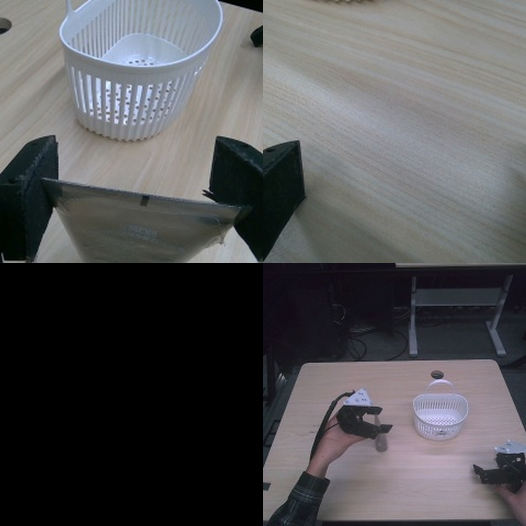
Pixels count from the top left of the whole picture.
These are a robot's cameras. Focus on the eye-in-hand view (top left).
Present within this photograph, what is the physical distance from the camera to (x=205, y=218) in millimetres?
71

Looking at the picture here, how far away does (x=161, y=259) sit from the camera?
0.287 ft

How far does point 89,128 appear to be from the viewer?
0.872 ft

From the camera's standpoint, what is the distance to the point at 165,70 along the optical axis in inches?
7.52

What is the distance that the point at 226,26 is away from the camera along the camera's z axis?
1.369 ft

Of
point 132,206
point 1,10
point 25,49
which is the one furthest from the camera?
point 1,10

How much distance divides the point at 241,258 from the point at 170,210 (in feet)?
0.591

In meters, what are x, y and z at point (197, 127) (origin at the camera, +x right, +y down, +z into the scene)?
(0.071, -0.004, 0.291)

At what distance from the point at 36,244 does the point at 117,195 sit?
29 millimetres

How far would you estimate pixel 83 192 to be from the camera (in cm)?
7.2

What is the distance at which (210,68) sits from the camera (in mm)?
353

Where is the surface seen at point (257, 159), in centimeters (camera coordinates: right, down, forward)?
(3.8, 0.9, 8.3)

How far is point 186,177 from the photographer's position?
252mm

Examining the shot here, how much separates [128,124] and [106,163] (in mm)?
43

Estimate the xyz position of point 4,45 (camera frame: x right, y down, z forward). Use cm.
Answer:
(-17.3, -11.7, 34.8)

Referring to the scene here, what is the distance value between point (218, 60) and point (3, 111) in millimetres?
280

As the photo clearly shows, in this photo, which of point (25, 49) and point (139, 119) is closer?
point (139, 119)

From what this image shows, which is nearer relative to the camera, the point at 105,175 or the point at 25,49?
the point at 105,175

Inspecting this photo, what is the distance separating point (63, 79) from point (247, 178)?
274mm

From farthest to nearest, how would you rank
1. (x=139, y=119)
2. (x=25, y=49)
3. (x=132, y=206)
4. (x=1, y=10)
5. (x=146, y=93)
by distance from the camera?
(x=1, y=10) > (x=25, y=49) > (x=139, y=119) > (x=146, y=93) > (x=132, y=206)

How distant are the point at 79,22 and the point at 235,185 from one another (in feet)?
0.644

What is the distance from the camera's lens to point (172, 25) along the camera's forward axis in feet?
1.007
